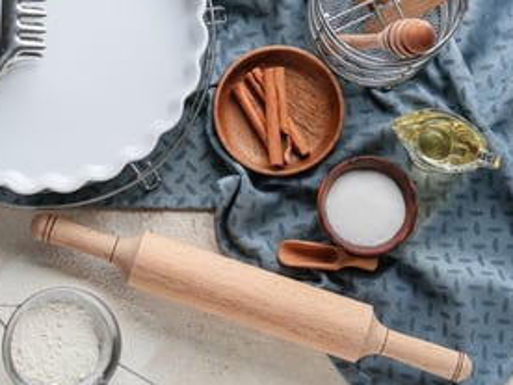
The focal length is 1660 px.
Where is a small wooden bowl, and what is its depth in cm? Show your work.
Pixel: (302, 106)
Opposite edges: (216, 132), (339, 86)
Span in pixels = sqrt((339 - 216)^2 + (132 - 86)^2) = 131 px
True span: about 11.3 cm
Distance from the camera = focal length * true span / span in pixels = 1660 * 11.3 / 131 = 143.2 cm
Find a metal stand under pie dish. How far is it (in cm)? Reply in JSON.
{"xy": [90, 188], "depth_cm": 141.1}
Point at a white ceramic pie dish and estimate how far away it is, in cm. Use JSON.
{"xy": [86, 39], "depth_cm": 138.9}
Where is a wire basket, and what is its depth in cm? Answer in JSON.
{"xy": [370, 12], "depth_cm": 140.9}
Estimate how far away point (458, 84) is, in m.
1.41
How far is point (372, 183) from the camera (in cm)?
139.3
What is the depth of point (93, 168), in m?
1.37
